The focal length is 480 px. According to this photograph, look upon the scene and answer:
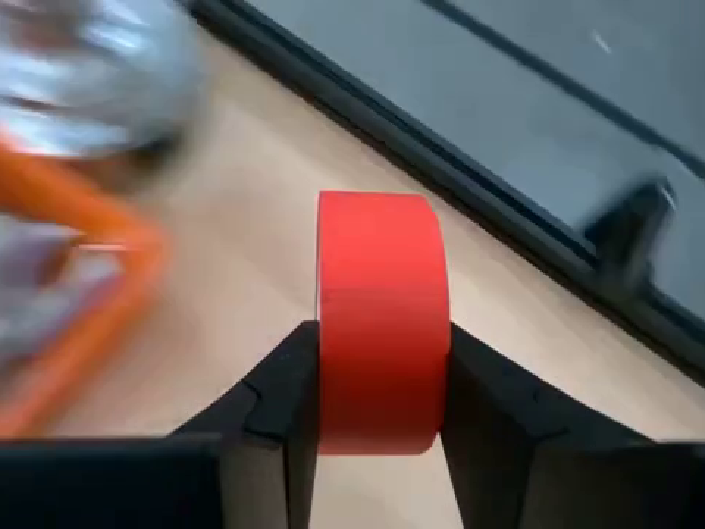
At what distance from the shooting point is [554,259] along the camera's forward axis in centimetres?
26.1

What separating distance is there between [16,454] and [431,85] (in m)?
1.190

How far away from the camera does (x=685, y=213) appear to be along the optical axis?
1.148 m

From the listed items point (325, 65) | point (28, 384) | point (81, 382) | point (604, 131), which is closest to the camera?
point (28, 384)

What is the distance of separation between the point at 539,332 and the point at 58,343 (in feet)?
0.718

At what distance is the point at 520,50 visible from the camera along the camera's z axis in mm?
1329

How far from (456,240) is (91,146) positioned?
0.613 feet

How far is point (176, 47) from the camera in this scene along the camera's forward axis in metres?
0.232

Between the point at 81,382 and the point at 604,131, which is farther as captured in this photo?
the point at 604,131

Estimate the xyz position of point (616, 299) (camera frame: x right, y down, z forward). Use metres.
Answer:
(0.139, 0.018, 0.254)

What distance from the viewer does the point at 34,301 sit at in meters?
0.178

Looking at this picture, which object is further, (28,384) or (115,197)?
(115,197)

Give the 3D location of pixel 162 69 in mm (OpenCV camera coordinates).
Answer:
(-93, -95, 226)

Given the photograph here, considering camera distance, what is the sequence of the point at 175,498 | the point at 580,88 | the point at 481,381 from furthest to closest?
the point at 580,88 > the point at 481,381 > the point at 175,498

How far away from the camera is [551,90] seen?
3.979 feet

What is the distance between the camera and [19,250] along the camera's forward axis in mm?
183

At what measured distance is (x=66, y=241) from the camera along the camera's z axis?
185 mm

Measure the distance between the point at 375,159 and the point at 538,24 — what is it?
4.542ft

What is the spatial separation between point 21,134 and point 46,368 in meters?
0.114

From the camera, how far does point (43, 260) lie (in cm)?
18.3

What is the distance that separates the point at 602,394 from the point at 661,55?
1.566 metres

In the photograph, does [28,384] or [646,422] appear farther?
[646,422]

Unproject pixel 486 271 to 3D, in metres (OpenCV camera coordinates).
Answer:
(0.071, 0.003, 0.256)
